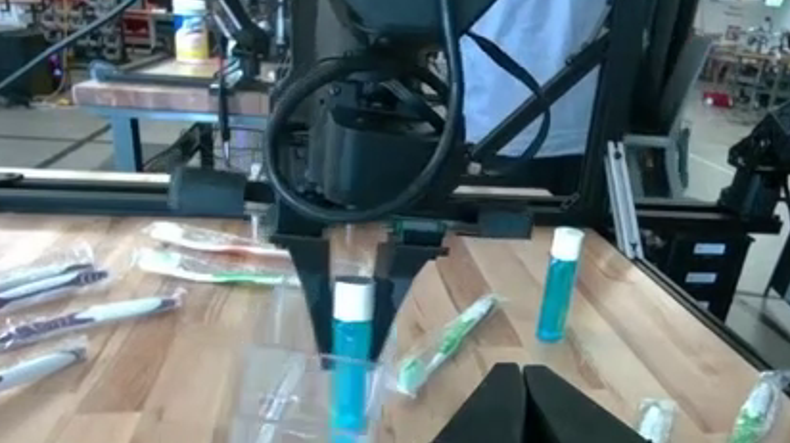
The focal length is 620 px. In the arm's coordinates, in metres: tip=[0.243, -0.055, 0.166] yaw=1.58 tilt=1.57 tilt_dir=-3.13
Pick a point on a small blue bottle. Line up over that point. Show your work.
Small blue bottle: at (566, 238)
Where the gripper would land: below the picture
Error right in the picture ≈ 0.082 m
Error up in the picture ≈ 0.408 m
Picture right, in the arm's axes = (cos(yaw), sin(yaw)) = (cos(1.58), sin(1.58)) = (-0.009, 1.000)
Picture up, in the arm's axes = (-sin(yaw), cos(yaw)) = (-1.000, -0.009)
Move = error right · picture right + error up · picture up = 0.082 · (-0.009, 1.000) + 0.408 · (-1.000, -0.009) = (-0.409, 0.078) m
Goal = tip + move = (0.243, -0.055) + (-0.409, 0.078) = (-0.166, 0.023) m
Distance to move = √((-0.409)² + 0.078²) = 0.416 m
Already lined up (within 0.02 m)? 0.416 ≥ 0.02, so no
